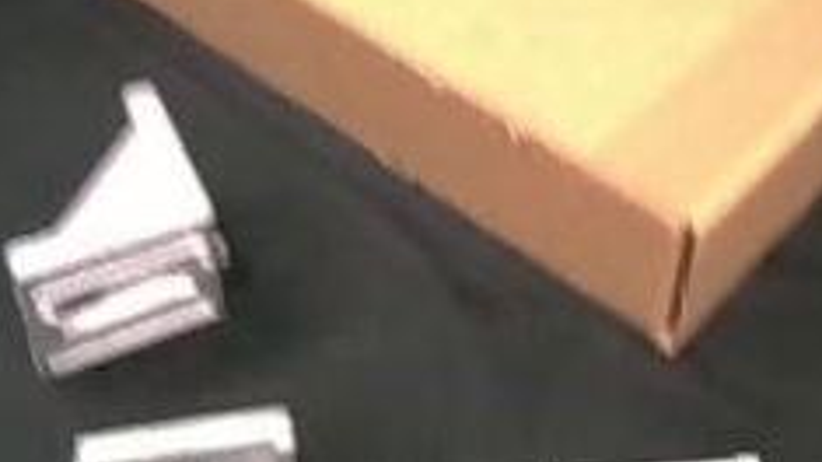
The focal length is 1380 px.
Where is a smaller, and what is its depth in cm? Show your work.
Location: (124, 278)
Opposite edges: (10, 262), (204, 193)
Span in the image = sqrt((204 - 10)**2 + (262 - 193)**2) = 206 px
Actual span ~ 3.8 cm
Distance = focal length * actual span / span in the image = 1380 * 3.8 / 206 = 25.5 cm
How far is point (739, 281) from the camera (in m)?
0.319
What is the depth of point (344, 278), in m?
0.308
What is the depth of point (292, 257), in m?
0.312
